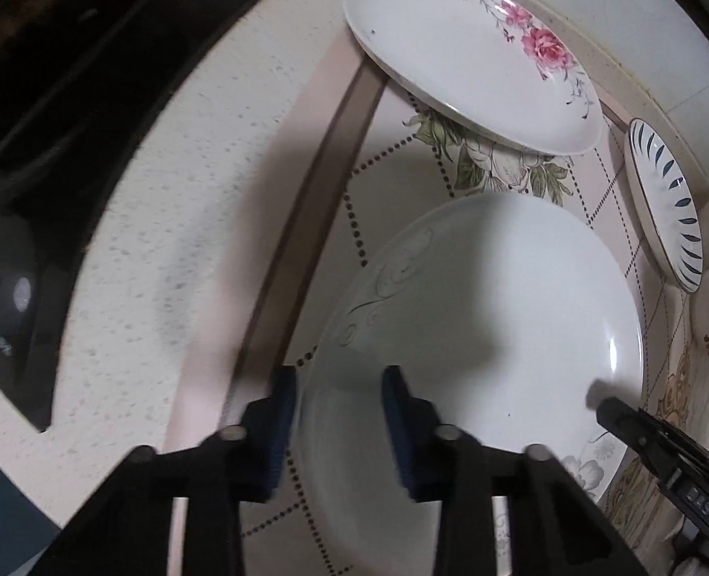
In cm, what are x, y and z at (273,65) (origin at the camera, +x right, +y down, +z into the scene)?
(-5.4, -15.6, 17.2)

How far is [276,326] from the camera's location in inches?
6.06

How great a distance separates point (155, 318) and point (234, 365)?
0.052m

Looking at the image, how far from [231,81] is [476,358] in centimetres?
23.2

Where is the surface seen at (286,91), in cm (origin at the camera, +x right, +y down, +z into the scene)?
(-4.2, -12.8, 17.0)

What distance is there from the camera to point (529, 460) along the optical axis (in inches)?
2.50

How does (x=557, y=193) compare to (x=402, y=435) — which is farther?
(x=557, y=193)

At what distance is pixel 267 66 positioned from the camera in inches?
6.73

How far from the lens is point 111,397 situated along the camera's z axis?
134mm

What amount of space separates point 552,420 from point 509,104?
233 millimetres

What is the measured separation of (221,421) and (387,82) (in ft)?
0.772

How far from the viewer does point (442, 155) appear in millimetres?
179

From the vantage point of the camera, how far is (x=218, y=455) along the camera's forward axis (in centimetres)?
6.4

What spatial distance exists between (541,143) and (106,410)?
13.61 inches

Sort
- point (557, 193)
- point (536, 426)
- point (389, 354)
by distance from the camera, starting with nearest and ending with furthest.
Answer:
point (389, 354), point (536, 426), point (557, 193)

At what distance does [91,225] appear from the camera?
0.460 feet

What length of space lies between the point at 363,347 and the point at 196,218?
0.114m

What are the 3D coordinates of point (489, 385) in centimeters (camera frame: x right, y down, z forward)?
(7.6, 5.4, 15.7)

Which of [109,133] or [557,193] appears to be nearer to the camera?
[109,133]

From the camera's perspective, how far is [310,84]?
0.173m

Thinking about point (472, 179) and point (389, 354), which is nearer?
point (389, 354)

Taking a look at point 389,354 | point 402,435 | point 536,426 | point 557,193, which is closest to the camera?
point 402,435

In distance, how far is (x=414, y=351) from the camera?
141mm
